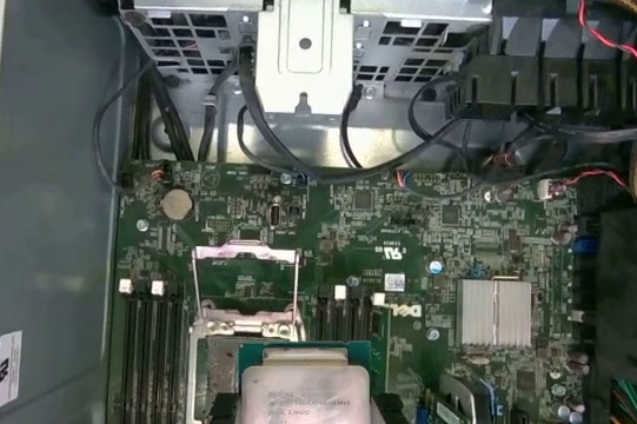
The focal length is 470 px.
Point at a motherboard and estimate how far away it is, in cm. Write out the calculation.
Location: (455, 285)
Edge pixels: (112, 308), (572, 328)
Size in the image = √((572 - 112)² + (328 - 308)²) = 460 px
True size ≈ 30.2 cm
Distance = focal length × true size / size in the image = 470 × 30.2 / 460 = 30.9 cm
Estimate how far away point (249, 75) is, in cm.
24.6
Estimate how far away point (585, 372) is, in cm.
29.4
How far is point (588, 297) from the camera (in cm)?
29.7
